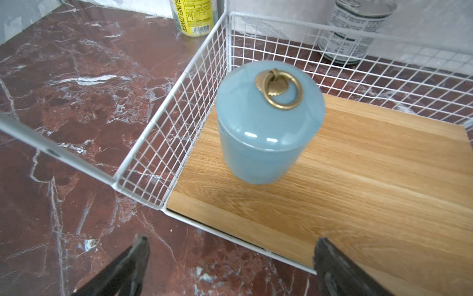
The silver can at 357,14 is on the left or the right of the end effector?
right
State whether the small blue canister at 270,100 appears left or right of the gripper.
right
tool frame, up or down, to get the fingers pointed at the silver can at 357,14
up
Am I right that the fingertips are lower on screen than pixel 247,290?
no
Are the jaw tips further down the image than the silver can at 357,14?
yes
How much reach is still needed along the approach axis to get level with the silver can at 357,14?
20.4 centimeters
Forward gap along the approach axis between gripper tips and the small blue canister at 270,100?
3.7 centimeters
